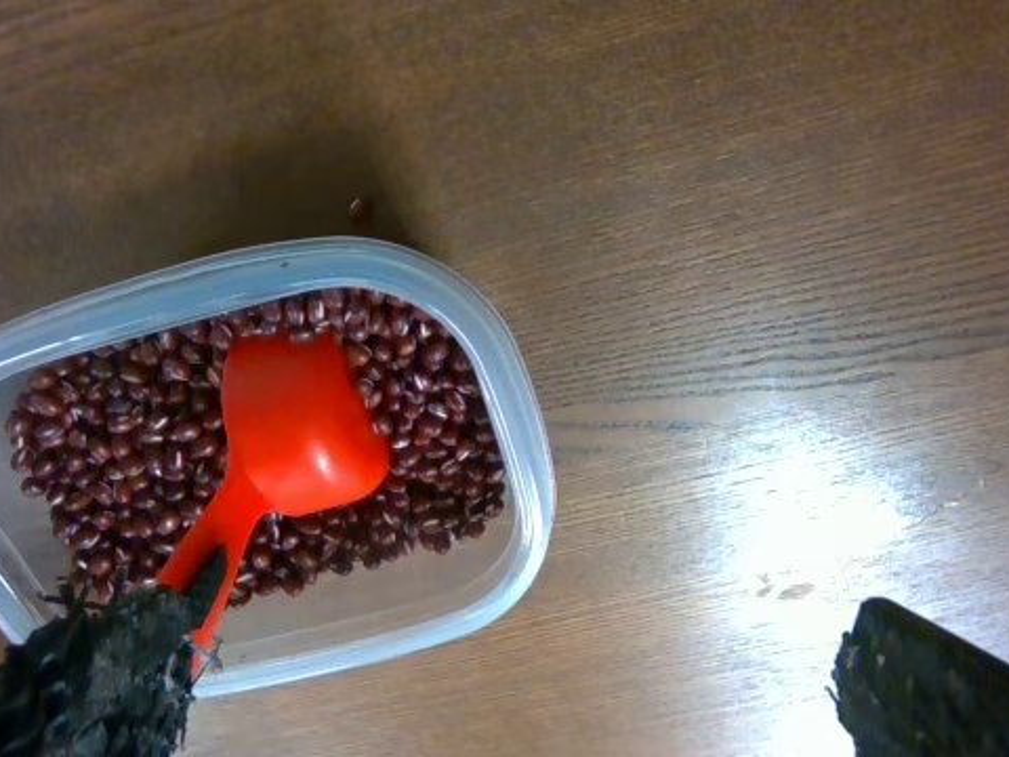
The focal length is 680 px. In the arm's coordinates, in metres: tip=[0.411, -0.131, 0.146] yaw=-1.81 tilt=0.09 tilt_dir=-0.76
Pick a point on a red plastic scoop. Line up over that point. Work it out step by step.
Red plastic scoop: at (310, 451)
Where the gripper would land: (513, 408)
Gap right in the picture ≈ -0.055 m
Gap up in the picture ≈ -0.016 m
Picture right, in the arm's axes = (cos(yaw), sin(yaw)) = (cos(-1.81), sin(-1.81)) = (-0.237, -0.972)
Picture up, in the arm's axes = (-sin(yaw), cos(yaw)) = (0.972, -0.237)
Move = gap right × picture right + gap up × picture up = -0.055 × (-0.237, -0.972) + (-0.016) × (0.972, -0.237) = (-0.003, 0.057) m
New position = tip + move = (0.411, -0.131) + (-0.003, 0.057) = (0.408, -0.074) m
Distance to move = √((-0.003)² + 0.057²) = 0.057 m
Lined up to begin with (within 0.02 m)? 0.057 ≥ 0.02, so no
